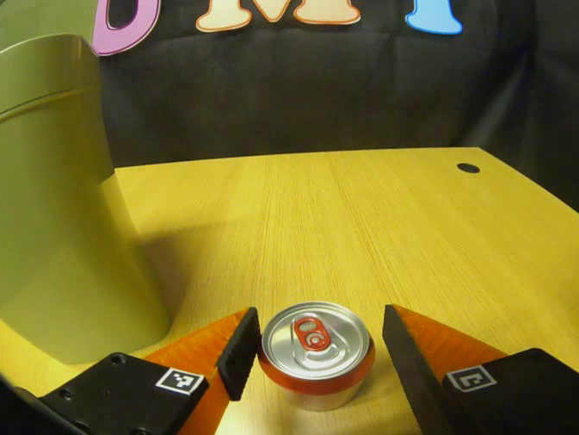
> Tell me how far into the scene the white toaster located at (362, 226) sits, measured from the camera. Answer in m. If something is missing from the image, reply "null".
null
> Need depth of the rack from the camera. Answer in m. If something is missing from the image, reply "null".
null
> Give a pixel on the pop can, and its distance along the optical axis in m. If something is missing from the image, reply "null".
(316, 345), 0.117 meters
